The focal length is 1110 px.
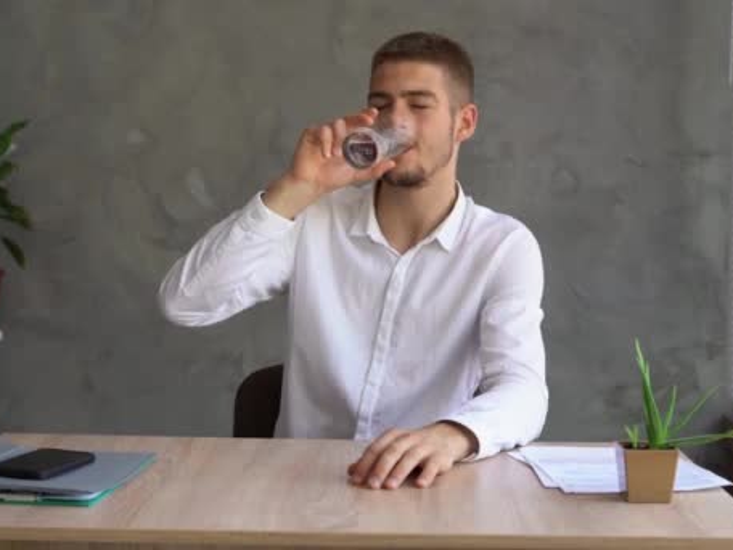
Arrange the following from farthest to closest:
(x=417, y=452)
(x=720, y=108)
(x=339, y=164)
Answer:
(x=720, y=108)
(x=339, y=164)
(x=417, y=452)

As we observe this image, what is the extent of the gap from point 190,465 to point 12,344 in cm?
197

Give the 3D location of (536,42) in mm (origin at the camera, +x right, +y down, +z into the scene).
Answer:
(497, -682, 3260)

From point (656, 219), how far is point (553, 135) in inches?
15.3

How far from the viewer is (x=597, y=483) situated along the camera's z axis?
5.03ft

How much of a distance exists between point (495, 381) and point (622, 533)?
681 millimetres

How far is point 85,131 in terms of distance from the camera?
334 centimetres

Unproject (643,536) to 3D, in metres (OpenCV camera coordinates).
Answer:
(0.32, 0.30, 1.30)

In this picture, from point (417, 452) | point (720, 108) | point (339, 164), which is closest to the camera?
point (417, 452)

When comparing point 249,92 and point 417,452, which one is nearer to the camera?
point 417,452

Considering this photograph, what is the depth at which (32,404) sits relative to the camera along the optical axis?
11.2 ft

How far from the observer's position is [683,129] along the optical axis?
3233 millimetres

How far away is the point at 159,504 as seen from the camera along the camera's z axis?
1393 millimetres

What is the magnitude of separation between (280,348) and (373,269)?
1.17 meters

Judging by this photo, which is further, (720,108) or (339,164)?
(720,108)

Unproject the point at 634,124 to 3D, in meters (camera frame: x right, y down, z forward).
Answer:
(0.78, -0.44, 3.25)

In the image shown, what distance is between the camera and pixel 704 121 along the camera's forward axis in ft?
10.6

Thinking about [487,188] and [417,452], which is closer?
[417,452]

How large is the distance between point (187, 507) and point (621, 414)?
2176 mm

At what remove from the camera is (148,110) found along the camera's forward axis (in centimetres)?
333

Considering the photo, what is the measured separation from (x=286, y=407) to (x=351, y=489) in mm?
778

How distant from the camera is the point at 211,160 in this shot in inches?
131

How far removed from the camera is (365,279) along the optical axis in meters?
2.23
